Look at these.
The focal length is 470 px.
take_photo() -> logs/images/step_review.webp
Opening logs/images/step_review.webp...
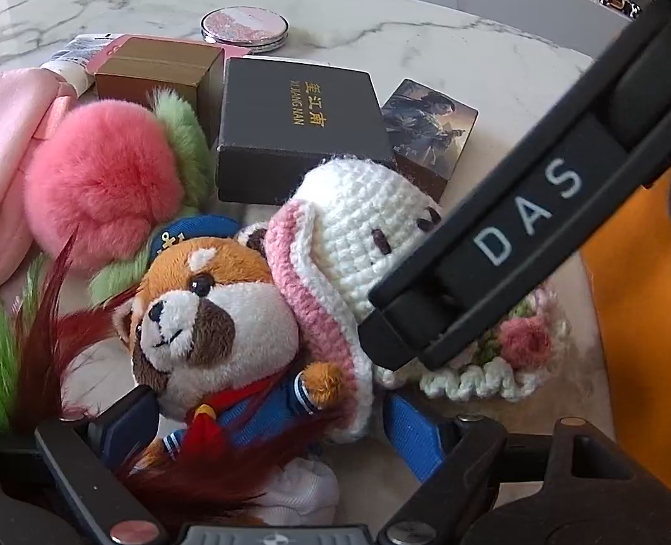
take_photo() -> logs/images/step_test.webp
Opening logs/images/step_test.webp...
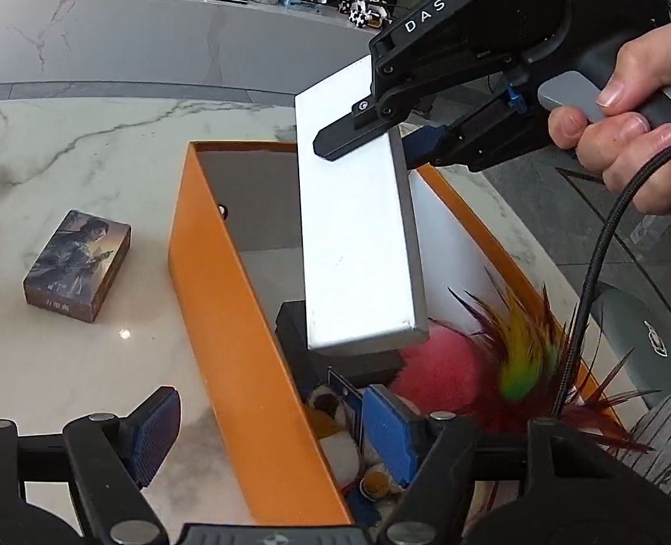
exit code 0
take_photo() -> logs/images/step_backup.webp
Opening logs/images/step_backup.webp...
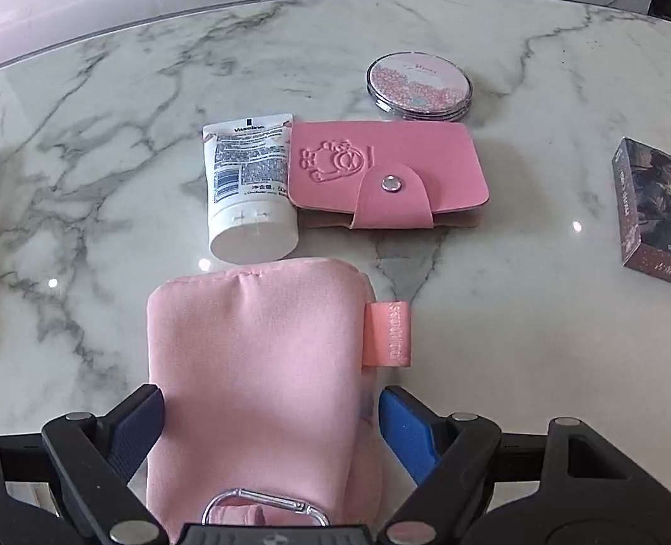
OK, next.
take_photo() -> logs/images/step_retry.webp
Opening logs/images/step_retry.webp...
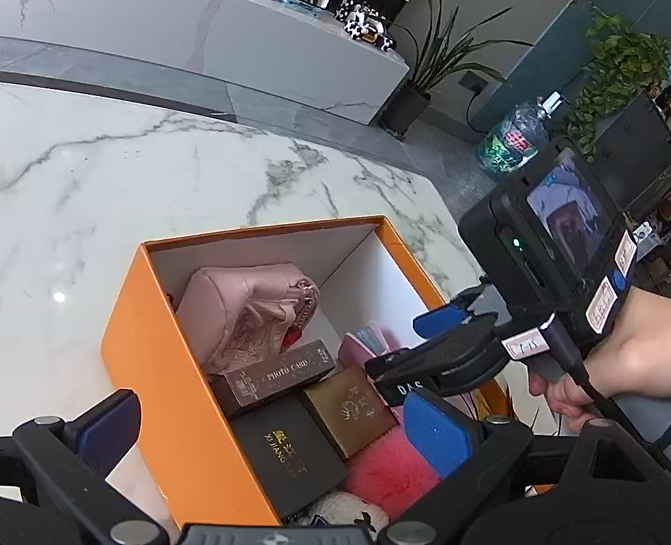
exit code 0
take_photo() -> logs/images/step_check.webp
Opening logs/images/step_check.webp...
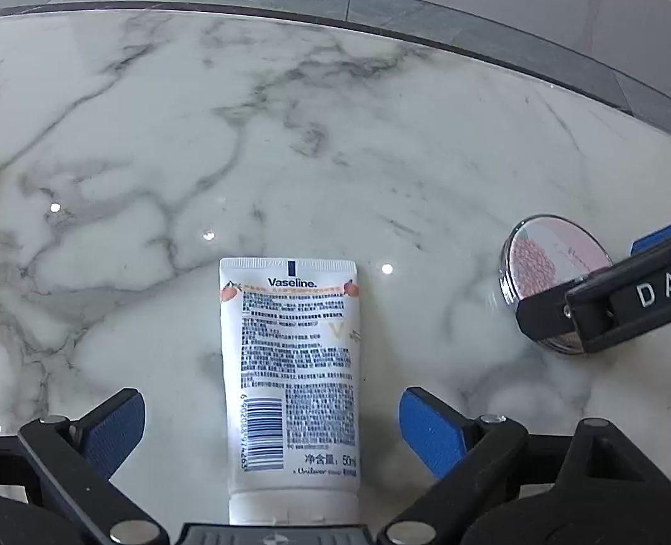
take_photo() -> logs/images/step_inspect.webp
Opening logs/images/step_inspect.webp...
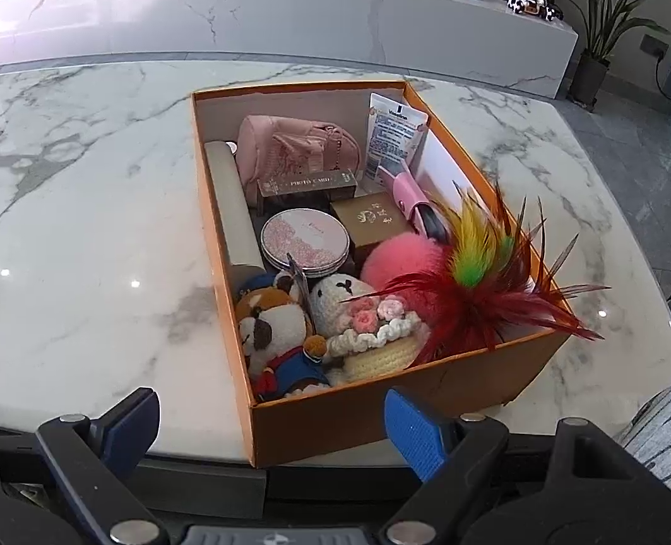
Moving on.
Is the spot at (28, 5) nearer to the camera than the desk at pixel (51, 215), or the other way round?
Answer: the desk at pixel (51, 215)
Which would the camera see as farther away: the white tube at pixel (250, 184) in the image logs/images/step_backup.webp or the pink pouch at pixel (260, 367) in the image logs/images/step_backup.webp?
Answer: the white tube
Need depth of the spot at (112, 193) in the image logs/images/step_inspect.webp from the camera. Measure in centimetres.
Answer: 44.3 cm
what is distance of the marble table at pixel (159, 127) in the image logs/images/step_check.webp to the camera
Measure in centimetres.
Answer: 21.8 cm
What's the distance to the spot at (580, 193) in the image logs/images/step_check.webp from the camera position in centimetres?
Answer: 24.6 cm
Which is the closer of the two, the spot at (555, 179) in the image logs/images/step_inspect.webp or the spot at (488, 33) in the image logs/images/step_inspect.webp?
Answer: the spot at (555, 179) in the image logs/images/step_inspect.webp
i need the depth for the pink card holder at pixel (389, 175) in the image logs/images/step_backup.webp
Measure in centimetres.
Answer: 22.5 cm
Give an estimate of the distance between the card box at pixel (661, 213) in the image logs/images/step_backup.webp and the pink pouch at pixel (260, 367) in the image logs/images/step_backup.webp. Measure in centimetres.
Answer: 22.7 cm
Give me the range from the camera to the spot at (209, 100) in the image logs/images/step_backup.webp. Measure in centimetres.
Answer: 29.4 cm
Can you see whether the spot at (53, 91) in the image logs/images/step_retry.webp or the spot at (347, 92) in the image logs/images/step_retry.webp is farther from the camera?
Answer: the spot at (347, 92) in the image logs/images/step_retry.webp
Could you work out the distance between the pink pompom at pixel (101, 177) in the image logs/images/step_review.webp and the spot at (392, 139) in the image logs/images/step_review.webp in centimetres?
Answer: 15.8 cm
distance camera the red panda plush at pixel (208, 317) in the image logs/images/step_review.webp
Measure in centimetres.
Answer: 11.7 cm
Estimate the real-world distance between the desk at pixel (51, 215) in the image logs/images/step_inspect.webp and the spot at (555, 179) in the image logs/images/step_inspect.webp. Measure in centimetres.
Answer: 60.6 cm
